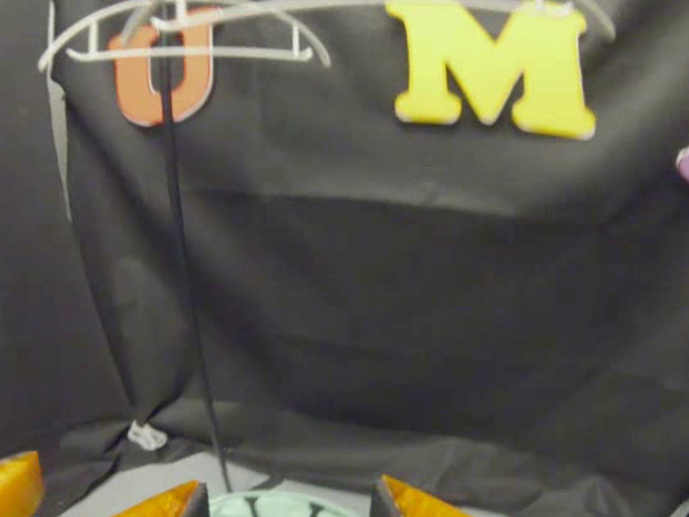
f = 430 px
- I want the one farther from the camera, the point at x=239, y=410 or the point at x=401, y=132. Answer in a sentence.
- Of the point at x=239, y=410 and the point at x=401, y=132, the one with the larger depth is the point at x=239, y=410.
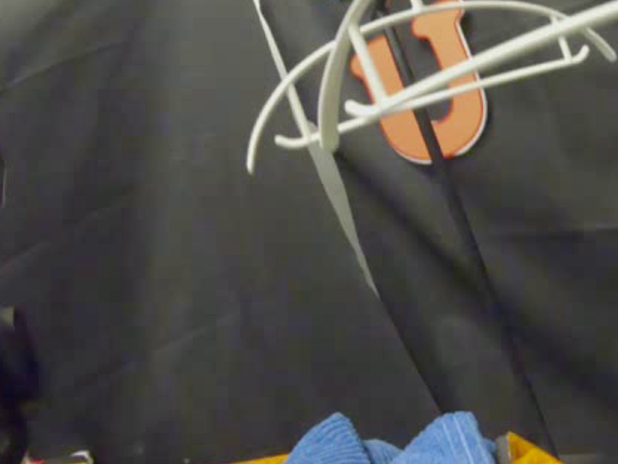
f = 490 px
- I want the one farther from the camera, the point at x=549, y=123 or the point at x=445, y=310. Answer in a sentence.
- Of the point at x=549, y=123 and the point at x=445, y=310, the one with the larger depth is the point at x=445, y=310.
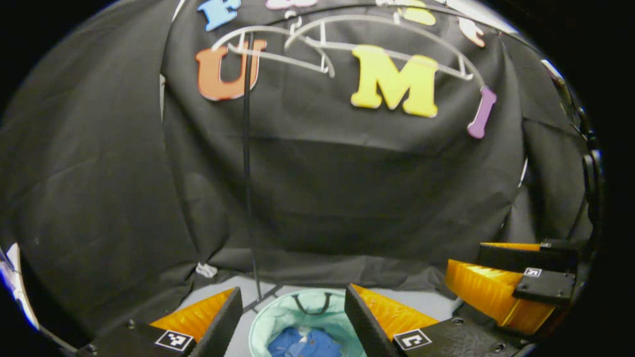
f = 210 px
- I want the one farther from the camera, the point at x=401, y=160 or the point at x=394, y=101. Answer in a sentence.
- Of the point at x=401, y=160 and the point at x=394, y=101, the one with the larger depth is the point at x=401, y=160.
